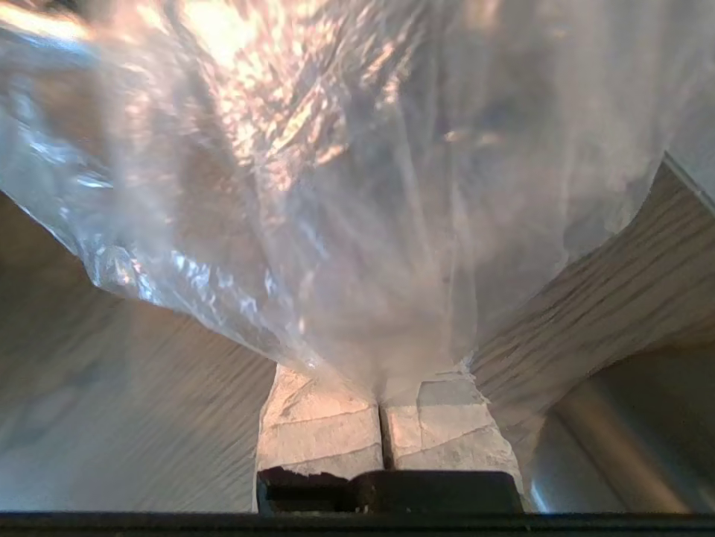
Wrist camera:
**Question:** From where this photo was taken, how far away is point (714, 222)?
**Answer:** Estimated at 36 cm.

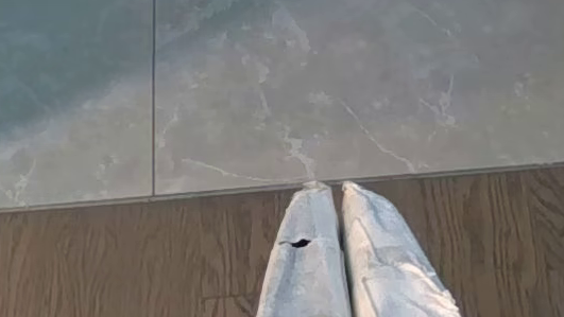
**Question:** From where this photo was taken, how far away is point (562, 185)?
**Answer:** Estimated at 83 cm.

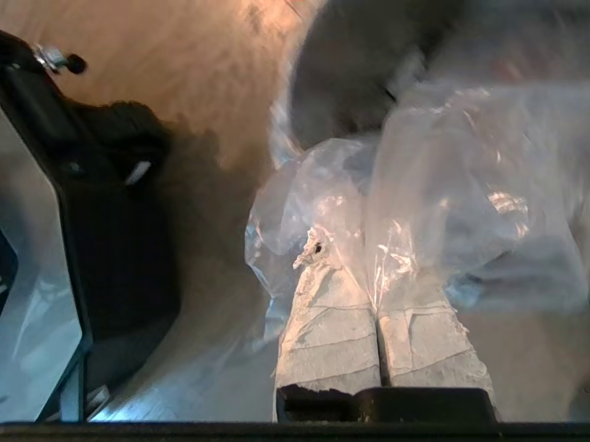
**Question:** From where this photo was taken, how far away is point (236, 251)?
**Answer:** Estimated at 63 cm.

